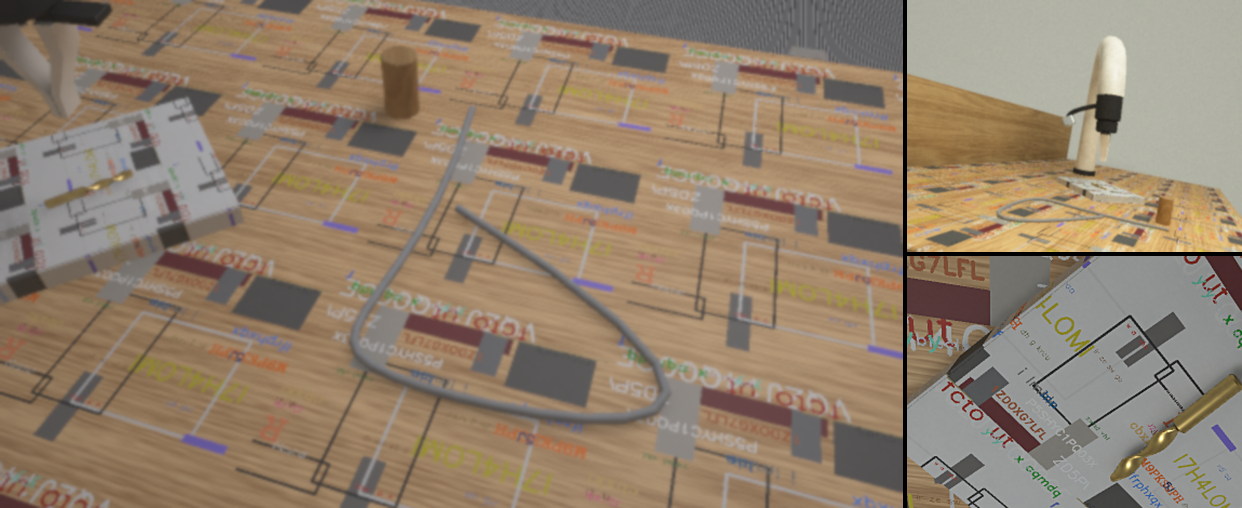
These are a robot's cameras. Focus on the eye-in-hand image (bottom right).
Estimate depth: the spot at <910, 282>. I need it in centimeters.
about 18.9 cm
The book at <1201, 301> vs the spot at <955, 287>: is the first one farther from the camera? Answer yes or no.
no
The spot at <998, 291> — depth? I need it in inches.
about 7.3 in
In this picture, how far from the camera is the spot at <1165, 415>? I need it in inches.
about 7.2 in
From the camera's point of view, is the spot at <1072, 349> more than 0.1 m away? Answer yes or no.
yes
